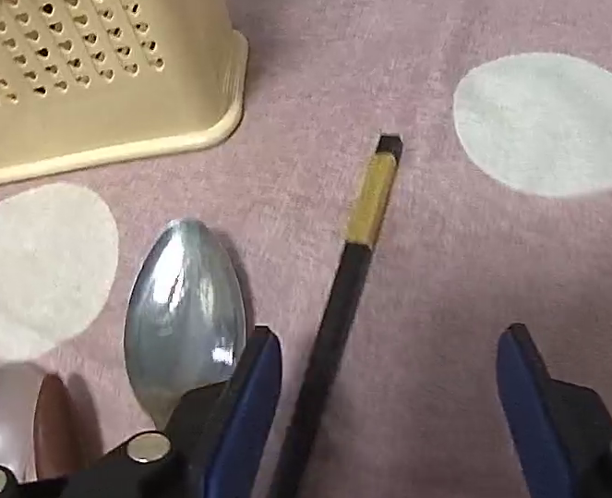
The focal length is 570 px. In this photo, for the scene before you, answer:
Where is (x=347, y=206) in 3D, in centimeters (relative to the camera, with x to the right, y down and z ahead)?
(1.2, -1.3, 16.9)

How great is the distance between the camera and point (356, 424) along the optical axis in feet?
0.444

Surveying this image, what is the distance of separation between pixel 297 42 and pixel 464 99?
72 mm

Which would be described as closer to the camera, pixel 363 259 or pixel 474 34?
pixel 363 259

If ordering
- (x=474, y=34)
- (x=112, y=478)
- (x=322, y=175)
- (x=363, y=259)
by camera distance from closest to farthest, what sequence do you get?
(x=112, y=478) < (x=363, y=259) < (x=322, y=175) < (x=474, y=34)

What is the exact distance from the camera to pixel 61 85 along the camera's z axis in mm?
170

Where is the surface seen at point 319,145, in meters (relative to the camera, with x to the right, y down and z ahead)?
(0.004, -0.034, 0.183)

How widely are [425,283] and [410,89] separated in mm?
75

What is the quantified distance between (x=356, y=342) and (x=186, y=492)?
0.079 meters

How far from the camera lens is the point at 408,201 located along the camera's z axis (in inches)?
6.52

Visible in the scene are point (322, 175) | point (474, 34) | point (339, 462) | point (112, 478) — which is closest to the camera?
point (112, 478)

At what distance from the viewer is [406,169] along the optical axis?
17.2cm

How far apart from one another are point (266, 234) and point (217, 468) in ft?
0.326

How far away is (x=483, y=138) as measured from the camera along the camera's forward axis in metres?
0.172

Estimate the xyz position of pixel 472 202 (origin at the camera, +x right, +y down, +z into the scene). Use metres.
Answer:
(0.048, -0.013, 0.161)

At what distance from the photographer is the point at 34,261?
18.3 centimetres

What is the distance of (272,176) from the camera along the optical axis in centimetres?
18.0

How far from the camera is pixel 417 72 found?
0.193 m

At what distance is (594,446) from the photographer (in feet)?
0.232

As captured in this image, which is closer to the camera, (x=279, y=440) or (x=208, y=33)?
(x=279, y=440)

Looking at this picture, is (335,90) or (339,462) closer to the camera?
(339,462)

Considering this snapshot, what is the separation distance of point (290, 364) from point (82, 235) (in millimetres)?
88

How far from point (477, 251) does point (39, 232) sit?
0.487 ft
